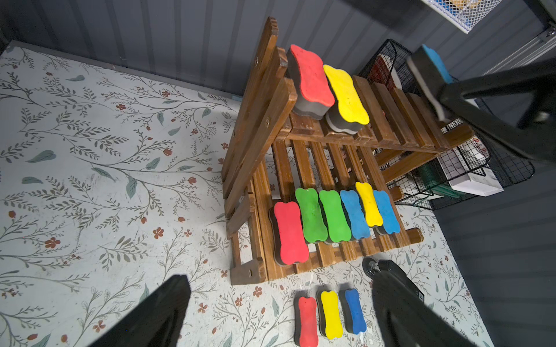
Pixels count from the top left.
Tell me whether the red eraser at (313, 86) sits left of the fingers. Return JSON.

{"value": false}

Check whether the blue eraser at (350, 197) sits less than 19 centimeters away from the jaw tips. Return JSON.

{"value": false}

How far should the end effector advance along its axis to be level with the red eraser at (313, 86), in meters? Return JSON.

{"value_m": 0.12}

